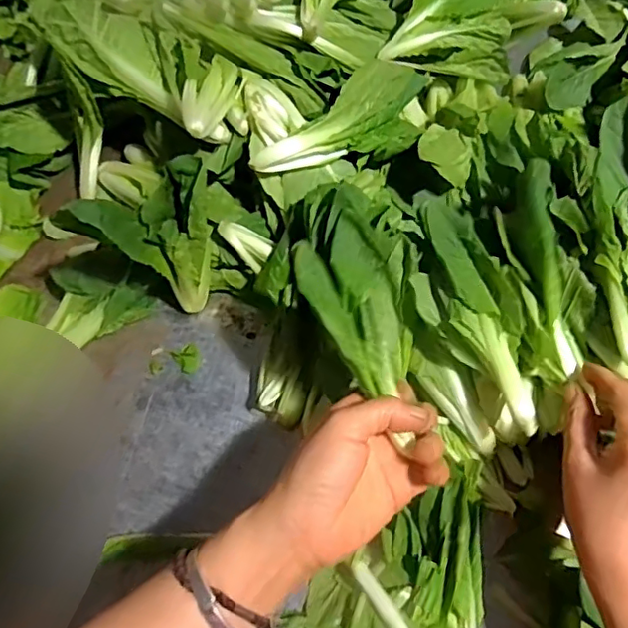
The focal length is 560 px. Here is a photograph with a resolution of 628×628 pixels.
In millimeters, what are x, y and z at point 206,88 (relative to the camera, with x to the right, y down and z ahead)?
(-83, -178, 446)

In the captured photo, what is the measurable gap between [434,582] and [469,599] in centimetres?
2.8

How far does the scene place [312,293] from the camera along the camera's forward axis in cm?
34.0

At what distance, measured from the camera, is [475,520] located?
1.298 feet

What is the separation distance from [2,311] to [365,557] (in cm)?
37.1

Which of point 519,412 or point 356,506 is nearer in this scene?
point 356,506

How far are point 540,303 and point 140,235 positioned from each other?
290 mm

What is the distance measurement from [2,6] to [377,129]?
46.6 centimetres

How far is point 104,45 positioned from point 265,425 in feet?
1.115

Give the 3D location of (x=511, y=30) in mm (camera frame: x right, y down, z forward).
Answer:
(187, -270, 497)

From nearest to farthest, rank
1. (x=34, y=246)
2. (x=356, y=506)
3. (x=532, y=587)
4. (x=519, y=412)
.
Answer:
1. (x=356, y=506)
2. (x=519, y=412)
3. (x=532, y=587)
4. (x=34, y=246)

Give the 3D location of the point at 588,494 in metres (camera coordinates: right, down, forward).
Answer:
(0.160, 0.104, 0.314)

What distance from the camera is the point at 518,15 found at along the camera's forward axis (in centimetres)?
49.0

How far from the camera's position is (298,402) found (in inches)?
17.39

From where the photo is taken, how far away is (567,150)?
14.92 inches

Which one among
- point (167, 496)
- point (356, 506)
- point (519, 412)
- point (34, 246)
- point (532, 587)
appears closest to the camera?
point (356, 506)

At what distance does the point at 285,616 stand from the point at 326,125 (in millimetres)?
367

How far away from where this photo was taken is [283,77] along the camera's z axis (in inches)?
18.12

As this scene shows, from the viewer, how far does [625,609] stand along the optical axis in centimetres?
29.4

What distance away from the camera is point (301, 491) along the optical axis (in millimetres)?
310

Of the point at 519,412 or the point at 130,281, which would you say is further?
the point at 130,281

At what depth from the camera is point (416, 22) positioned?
49.8cm

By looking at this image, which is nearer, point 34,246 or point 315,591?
point 315,591
